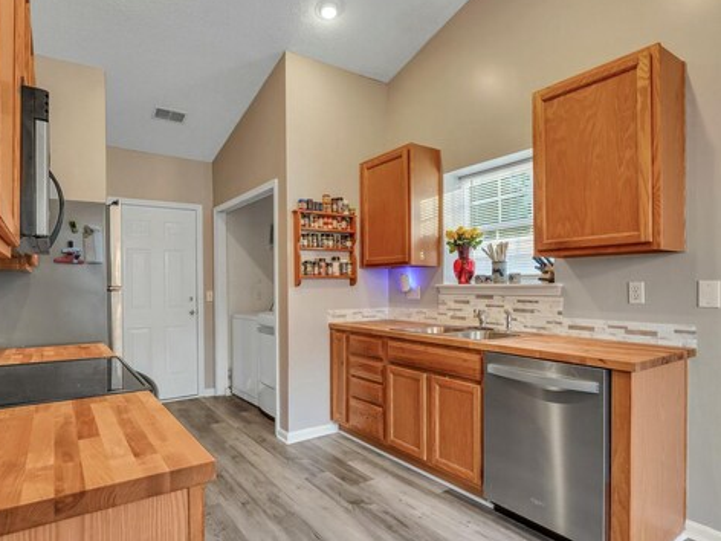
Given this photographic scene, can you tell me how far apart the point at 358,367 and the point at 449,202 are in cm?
142

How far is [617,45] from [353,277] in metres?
2.27

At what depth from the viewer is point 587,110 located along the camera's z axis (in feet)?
7.34

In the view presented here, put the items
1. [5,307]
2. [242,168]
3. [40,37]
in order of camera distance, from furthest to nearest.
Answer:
[242,168]
[40,37]
[5,307]

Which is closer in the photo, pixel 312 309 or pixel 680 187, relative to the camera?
pixel 680 187

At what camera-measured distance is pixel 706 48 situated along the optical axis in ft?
7.11

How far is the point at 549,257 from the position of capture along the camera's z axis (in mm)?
2681

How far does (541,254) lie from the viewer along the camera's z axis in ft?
8.21

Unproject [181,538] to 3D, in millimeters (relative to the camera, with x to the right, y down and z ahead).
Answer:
(-328, 489, 807)

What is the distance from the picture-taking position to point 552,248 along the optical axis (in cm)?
242

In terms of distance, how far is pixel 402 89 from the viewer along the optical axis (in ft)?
12.7

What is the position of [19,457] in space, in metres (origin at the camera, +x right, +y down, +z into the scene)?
(-0.66, 0.36, 0.85)

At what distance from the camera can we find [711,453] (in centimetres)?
211

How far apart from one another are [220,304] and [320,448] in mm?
2041

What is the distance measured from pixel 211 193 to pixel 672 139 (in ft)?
13.2

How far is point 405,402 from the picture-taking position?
2.89 metres

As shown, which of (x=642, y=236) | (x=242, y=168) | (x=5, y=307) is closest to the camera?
(x=642, y=236)

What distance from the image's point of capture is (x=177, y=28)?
315cm

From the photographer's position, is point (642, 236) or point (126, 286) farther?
point (126, 286)

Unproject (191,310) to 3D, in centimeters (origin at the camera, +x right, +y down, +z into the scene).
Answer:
(-175, 42, 462)

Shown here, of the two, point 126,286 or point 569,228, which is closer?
point 569,228

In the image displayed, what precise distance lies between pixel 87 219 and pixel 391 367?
211 cm

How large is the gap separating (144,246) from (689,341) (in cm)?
431
